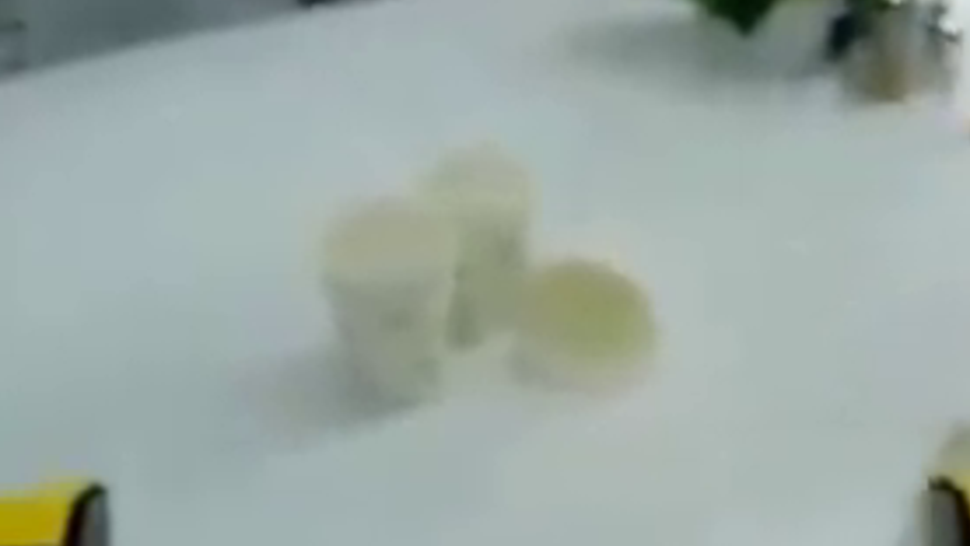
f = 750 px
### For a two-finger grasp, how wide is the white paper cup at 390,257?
In reality, the white paper cup at 390,257 is 5.5 cm wide.

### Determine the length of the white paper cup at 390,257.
Judging from the image, the white paper cup at 390,257 is about 10.4 cm long.

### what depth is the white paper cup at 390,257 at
The white paper cup at 390,257 appears at a camera distance of 34.5 cm.

